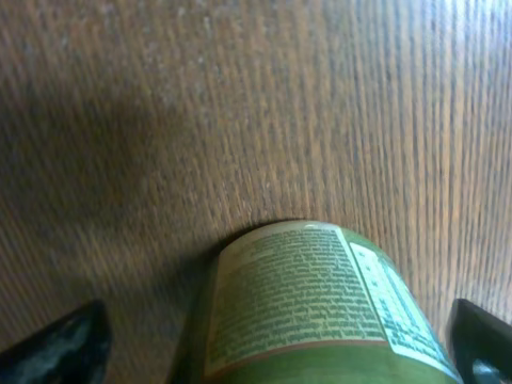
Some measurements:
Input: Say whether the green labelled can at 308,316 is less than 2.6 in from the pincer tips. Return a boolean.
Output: true
